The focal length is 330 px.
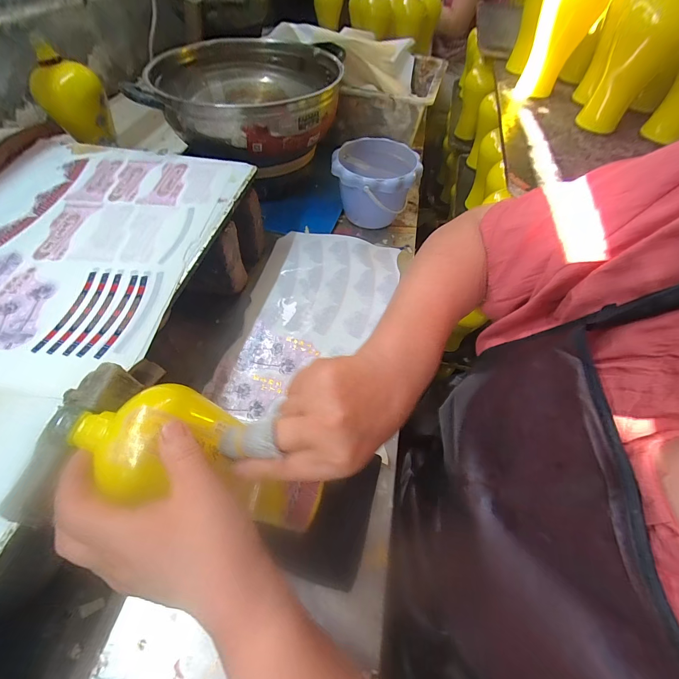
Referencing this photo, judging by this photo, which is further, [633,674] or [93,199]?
[93,199]

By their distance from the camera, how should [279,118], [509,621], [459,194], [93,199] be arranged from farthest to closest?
1. [459,194]
2. [279,118]
3. [93,199]
4. [509,621]

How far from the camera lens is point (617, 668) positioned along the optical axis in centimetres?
15.6

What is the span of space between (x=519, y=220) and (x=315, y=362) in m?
0.215

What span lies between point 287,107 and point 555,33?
1.604ft

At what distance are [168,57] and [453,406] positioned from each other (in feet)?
2.542

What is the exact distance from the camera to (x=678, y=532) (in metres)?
0.141

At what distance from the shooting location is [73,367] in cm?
30.8

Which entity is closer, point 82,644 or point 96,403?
point 96,403

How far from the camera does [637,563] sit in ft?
0.494

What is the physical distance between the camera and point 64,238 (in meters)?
0.412

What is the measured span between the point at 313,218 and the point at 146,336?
517mm

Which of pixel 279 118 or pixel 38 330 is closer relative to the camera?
pixel 38 330

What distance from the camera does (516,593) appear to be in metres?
0.205

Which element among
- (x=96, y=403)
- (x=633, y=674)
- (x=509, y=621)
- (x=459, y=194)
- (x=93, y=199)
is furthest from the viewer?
(x=459, y=194)

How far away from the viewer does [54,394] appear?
0.960ft

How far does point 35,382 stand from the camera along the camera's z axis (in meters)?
0.300

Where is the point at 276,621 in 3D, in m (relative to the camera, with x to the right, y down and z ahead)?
(-0.036, 0.159, 0.184)

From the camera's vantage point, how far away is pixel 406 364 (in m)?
0.258

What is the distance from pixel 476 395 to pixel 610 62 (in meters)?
0.637

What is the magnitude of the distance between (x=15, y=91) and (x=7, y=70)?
0.036 metres

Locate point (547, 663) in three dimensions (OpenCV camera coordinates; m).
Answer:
(0.116, 0.181, 0.183)

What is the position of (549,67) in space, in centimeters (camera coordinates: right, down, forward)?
(39.6, -51.3, 61.8)
